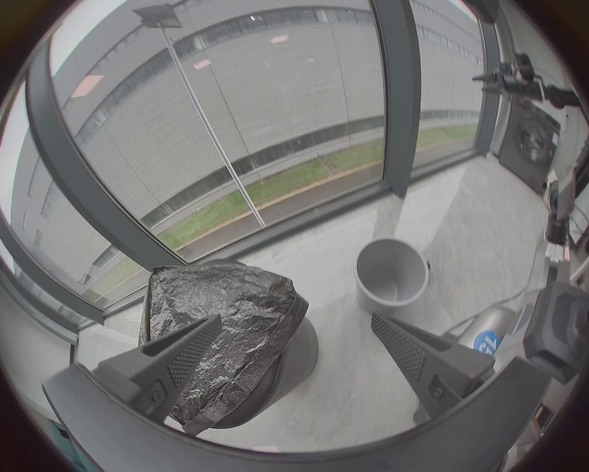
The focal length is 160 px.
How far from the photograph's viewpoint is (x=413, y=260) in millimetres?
435

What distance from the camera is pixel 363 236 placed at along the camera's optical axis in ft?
2.545

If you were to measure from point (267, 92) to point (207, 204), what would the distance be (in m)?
0.560

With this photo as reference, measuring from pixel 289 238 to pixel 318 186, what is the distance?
0.332 metres

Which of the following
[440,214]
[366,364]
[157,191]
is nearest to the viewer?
[366,364]

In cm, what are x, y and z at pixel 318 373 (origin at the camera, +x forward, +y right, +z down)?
(46.5, 8.6, 49.4)

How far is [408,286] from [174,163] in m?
1.024

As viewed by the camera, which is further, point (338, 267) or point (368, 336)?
point (338, 267)

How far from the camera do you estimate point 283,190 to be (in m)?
0.800

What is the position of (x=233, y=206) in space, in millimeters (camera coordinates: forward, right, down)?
(767, -309, -154)

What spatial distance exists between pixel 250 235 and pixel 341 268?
21.39 inches

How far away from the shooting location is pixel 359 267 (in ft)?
1.579

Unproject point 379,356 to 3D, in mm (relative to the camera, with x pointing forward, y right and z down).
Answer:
(448, 307, 431)

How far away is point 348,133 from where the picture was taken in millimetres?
682

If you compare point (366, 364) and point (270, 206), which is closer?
point (366, 364)

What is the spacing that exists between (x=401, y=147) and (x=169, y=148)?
42.40 inches

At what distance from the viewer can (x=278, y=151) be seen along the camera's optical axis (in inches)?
25.78

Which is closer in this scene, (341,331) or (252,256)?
(341,331)

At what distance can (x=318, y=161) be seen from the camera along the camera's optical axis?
2.454 ft

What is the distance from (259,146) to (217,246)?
61.4cm

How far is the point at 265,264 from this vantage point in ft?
2.714

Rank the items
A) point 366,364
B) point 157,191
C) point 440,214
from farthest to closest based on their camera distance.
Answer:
point 440,214
point 157,191
point 366,364

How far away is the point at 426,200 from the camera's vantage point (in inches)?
31.57
